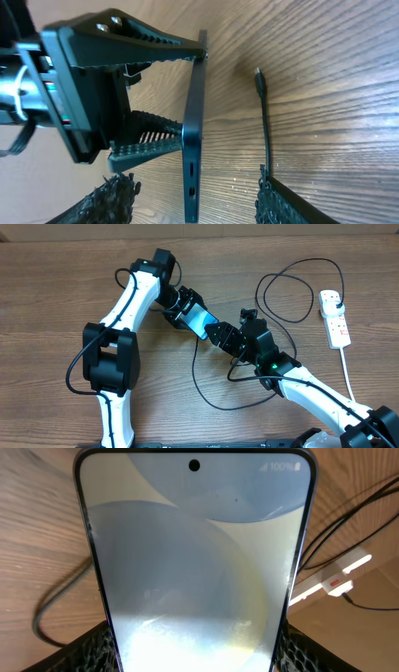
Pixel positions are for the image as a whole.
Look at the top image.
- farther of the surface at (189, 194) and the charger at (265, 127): the charger at (265, 127)
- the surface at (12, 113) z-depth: 0.139 m
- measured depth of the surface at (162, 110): 0.422 m
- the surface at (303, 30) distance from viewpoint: 0.191 m
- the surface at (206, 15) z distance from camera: 0.315 m
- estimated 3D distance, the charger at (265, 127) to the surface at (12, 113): 0.215 m
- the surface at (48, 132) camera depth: 0.725 m
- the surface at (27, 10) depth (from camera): 0.170 m
